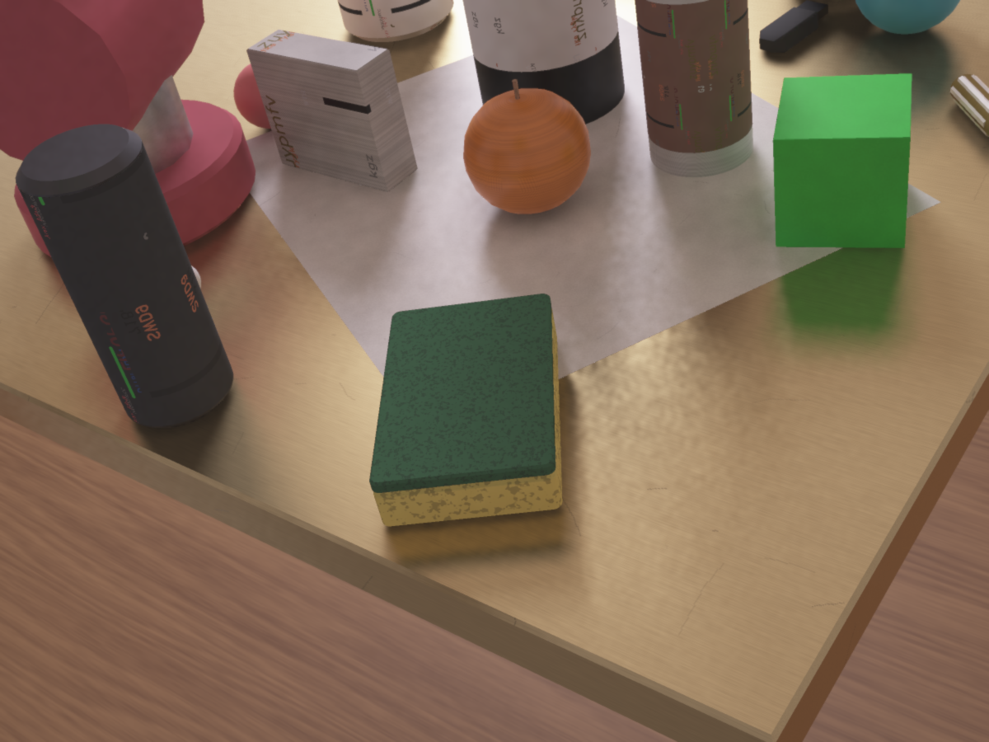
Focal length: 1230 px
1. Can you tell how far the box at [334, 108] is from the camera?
68.4cm
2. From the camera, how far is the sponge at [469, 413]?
50.1cm
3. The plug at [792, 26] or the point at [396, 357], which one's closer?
the point at [396, 357]
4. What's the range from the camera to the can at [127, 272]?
51.2cm
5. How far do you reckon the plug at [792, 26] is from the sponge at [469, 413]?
38.7cm
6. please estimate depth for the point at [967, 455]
154.8cm
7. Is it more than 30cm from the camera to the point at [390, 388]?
yes
